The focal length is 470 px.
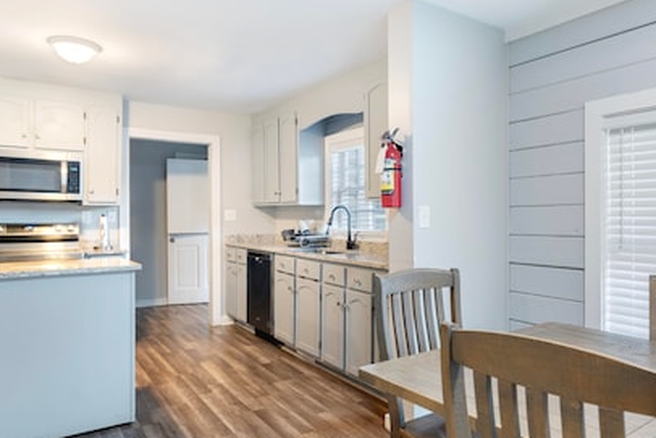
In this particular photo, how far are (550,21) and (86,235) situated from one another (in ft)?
14.9

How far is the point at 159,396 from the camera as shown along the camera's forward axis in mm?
3370

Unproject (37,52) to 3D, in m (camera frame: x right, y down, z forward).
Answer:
(-2.10, -1.22, 3.76)

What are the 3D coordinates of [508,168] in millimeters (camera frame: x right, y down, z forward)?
(1179, -326, 2980)

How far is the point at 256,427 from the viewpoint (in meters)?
2.83

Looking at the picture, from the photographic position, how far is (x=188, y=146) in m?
7.05

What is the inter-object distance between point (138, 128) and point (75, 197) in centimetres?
101

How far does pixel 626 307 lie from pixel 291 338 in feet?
8.79

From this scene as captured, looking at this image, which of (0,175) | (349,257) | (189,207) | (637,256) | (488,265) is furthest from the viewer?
(189,207)

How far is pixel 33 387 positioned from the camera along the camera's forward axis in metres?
2.67

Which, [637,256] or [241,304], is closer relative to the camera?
[637,256]

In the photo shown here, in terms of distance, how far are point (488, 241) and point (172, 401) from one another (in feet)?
7.67

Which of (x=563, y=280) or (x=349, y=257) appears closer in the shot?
(x=563, y=280)

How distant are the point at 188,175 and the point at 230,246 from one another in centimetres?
182

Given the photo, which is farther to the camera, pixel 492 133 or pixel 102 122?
pixel 102 122

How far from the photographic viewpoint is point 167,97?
16.4 feet

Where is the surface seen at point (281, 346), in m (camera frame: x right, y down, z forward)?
(-0.41, 1.20, 4.52)

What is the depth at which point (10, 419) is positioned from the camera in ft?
8.64

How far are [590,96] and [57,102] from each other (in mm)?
4482

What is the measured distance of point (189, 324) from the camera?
18.3 feet

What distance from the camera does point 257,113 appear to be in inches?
222

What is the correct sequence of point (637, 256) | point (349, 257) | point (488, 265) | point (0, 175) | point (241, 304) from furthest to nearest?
point (241, 304), point (0, 175), point (349, 257), point (488, 265), point (637, 256)

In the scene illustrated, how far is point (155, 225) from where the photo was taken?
22.5 ft
